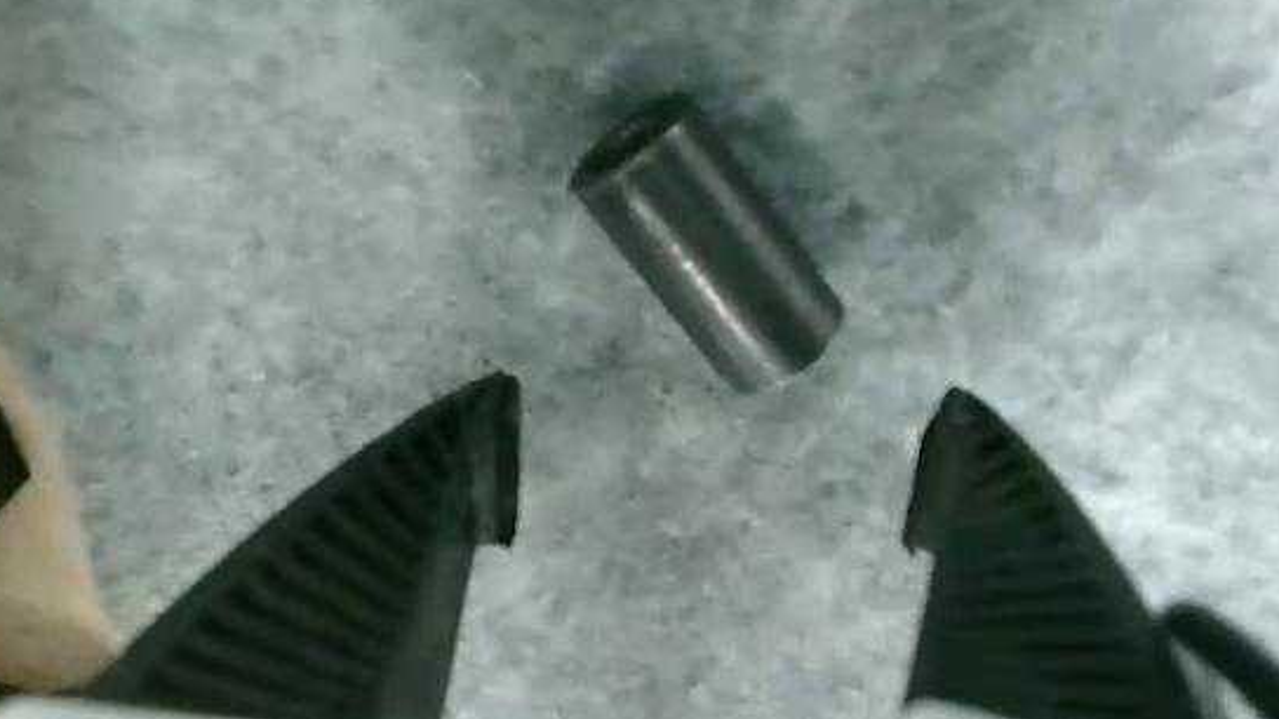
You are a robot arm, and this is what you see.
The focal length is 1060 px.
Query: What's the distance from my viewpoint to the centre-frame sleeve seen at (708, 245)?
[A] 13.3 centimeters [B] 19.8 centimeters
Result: A
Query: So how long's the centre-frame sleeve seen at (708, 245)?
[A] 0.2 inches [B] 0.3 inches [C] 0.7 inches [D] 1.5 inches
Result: D
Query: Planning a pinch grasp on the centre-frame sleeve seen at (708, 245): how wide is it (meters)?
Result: 0.019 meters
